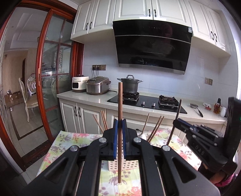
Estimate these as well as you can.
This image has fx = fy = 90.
Comparing the white slotted holder located at (128,164) and point (108,45), the more distant object is point (108,45).
The camera is separated from point (61,107) by 113.4 cm.
The picture puts point (154,81) at a depth of 121.8 cm.
Point (78,136) lies at roughly 50.6 cm from the camera.
The camera's distance to point (114,81) is greater than its distance to point (183,83) by 32.6 cm.
